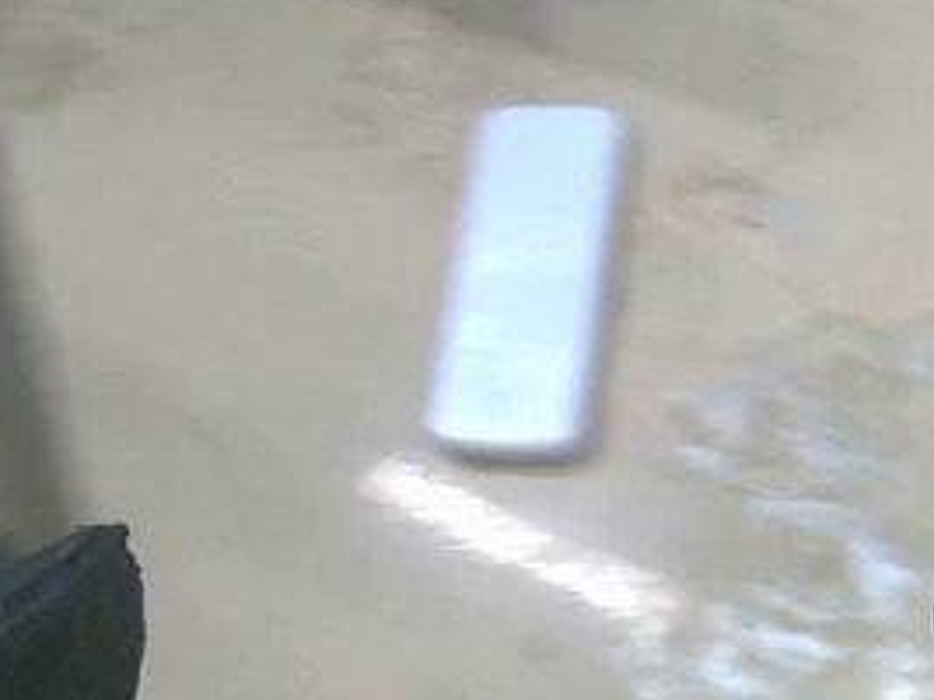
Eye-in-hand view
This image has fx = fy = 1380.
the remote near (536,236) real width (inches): 2.2
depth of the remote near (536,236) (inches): 19.1
